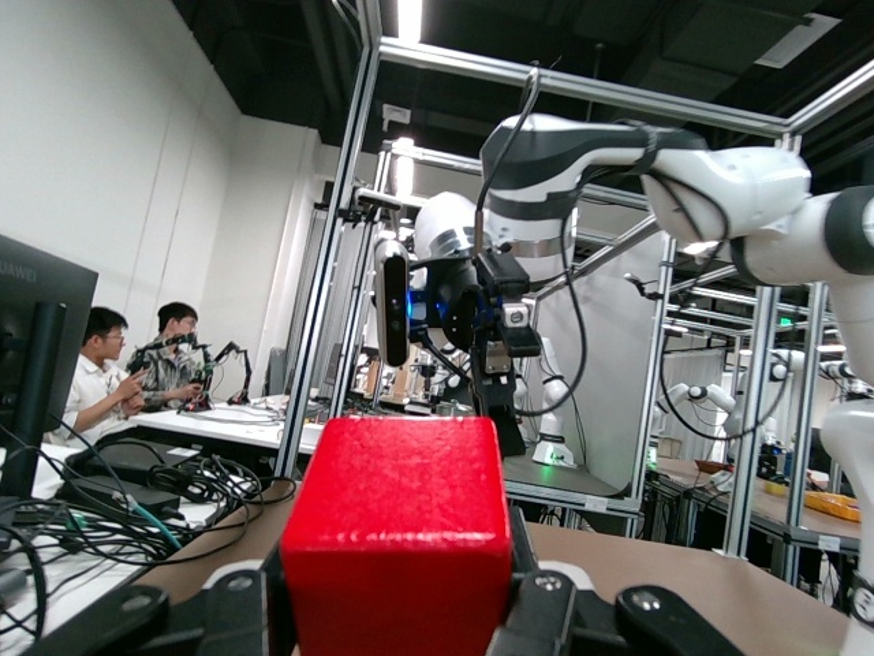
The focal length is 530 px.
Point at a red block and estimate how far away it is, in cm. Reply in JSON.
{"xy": [396, 547], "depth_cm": 11.0}
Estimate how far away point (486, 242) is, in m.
0.561
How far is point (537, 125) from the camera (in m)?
0.519
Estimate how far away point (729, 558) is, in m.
1.350
